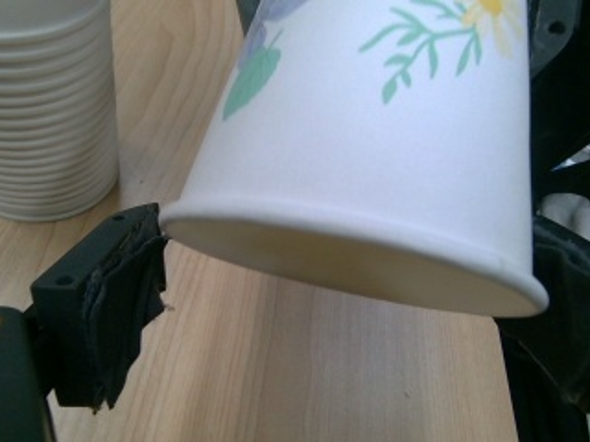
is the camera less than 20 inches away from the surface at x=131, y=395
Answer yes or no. Yes.
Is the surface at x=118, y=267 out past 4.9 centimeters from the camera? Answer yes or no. Yes.
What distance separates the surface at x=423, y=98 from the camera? 5.8 centimeters.
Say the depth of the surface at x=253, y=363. 18.5 centimeters.
